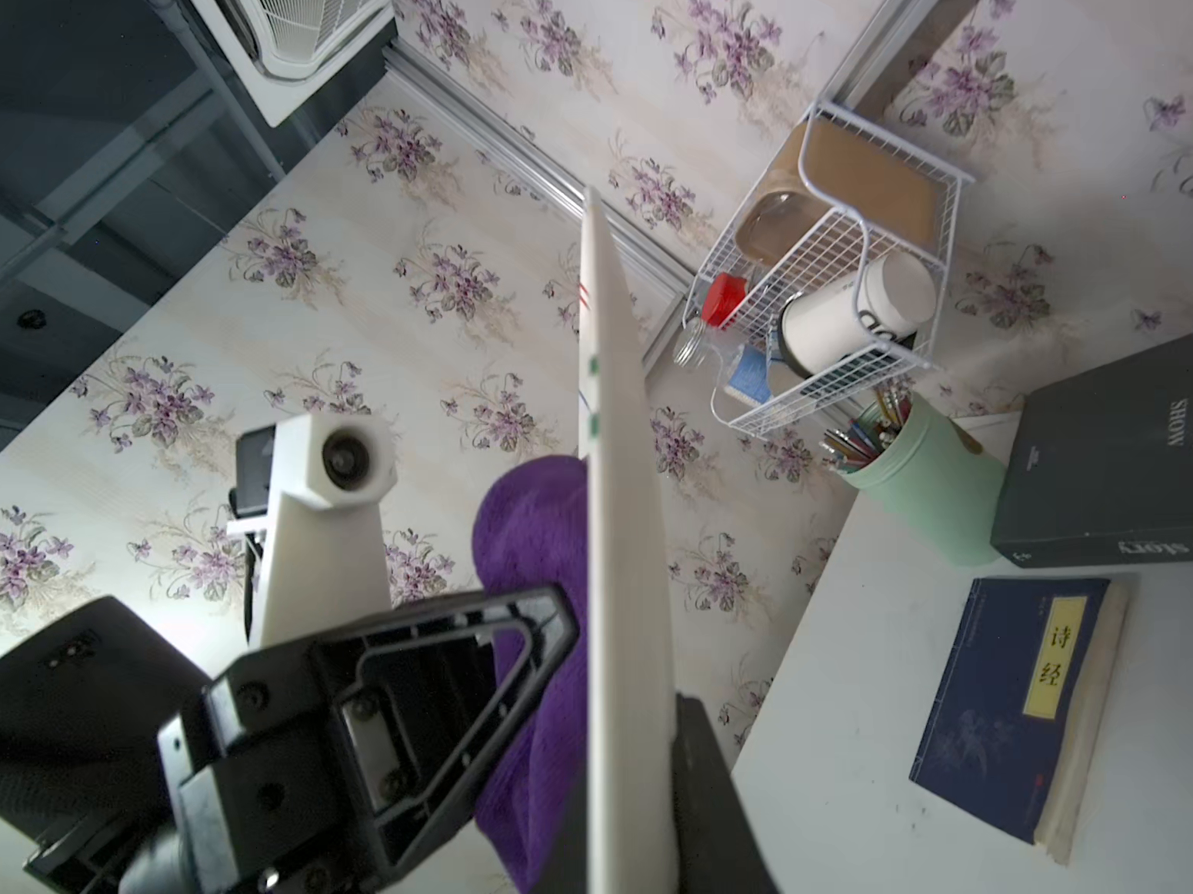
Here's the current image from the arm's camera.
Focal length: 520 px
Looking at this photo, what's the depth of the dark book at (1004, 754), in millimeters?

The camera is 393mm from the dark book at (1004, 754).

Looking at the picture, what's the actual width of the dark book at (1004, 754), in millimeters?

Approximately 124mm.

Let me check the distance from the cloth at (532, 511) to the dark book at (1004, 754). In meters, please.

I get 0.441m.

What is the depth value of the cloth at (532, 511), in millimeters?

Looks like 154mm.

